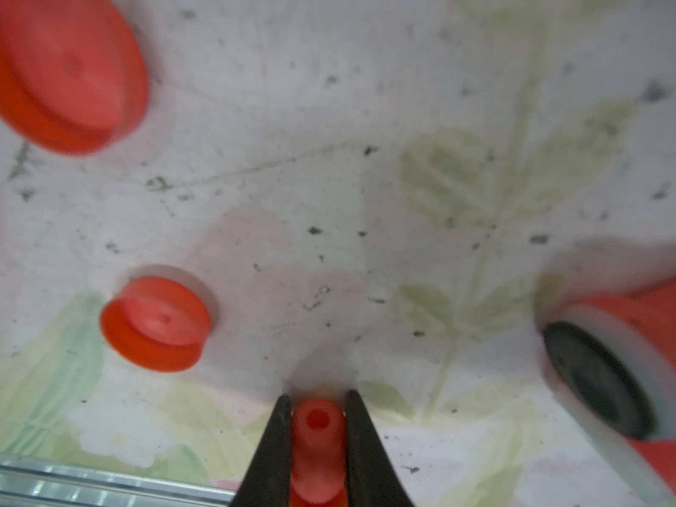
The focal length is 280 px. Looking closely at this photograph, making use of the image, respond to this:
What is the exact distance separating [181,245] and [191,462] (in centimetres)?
10.5

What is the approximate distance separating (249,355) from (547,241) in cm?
8.2

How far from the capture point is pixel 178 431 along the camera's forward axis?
0.108 meters

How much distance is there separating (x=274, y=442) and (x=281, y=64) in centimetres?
7.9

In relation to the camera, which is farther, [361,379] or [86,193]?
[361,379]

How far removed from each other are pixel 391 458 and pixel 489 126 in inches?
4.59

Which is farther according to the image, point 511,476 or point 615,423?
point 511,476

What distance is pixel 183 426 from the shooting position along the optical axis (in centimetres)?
10.6

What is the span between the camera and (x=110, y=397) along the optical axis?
0.316ft

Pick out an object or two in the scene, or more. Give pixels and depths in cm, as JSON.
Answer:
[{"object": "loose red cap", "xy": [156, 325], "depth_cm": 7.6}, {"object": "red stamp", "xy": [317, 443], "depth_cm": 7.8}]

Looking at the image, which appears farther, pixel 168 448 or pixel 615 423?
pixel 168 448

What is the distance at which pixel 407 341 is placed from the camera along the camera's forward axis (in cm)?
8.3

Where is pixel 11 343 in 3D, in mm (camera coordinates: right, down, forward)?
(-105, 27, 82)

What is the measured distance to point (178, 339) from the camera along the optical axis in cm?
7.9

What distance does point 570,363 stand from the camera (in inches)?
2.81

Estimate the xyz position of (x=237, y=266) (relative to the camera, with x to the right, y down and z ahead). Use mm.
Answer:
(-25, 3, 69)

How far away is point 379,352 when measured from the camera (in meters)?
0.085

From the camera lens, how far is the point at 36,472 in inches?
4.94
